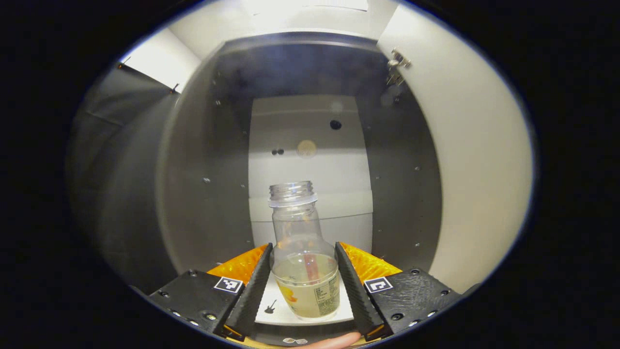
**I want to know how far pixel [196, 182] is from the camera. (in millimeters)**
181

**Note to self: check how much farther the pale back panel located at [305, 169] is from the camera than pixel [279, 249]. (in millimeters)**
305

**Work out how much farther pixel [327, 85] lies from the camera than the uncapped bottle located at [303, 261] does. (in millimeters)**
268

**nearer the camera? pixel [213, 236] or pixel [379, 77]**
pixel [213, 236]

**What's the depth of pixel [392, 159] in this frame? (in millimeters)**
294

